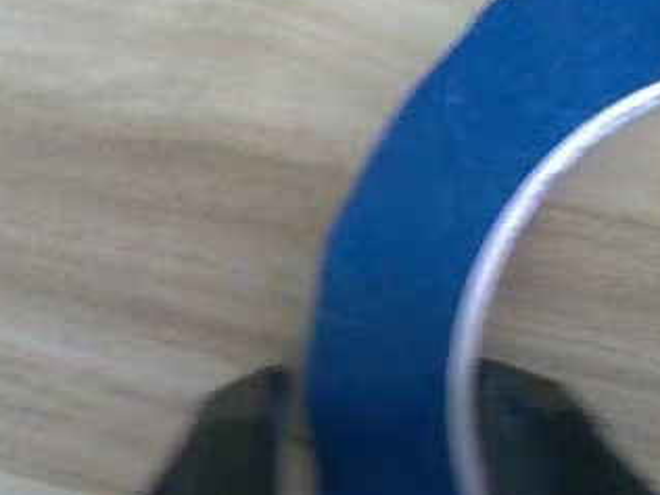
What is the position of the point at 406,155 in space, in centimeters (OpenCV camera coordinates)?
(1.0, -1.1, 10.4)

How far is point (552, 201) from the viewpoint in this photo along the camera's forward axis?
0.114m

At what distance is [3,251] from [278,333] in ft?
0.132

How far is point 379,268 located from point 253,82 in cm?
3.2

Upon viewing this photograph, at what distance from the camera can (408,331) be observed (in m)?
0.101

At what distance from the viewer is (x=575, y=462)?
81mm

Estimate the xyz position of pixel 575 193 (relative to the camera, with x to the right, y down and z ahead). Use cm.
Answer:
(3.3, -0.7, 11.3)

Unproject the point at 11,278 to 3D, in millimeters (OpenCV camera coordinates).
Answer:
(-45, 4, 113)

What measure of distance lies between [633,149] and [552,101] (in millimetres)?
19

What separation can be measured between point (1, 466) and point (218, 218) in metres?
0.048

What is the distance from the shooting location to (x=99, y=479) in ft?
0.373

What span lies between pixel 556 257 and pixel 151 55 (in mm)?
62

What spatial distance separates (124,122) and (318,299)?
0.038m

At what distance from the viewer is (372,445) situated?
0.101 metres

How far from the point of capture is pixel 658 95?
10.1 centimetres

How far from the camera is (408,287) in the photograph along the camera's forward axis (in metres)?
0.101

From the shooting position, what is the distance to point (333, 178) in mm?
114

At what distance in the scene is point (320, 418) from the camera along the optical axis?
0.101 metres
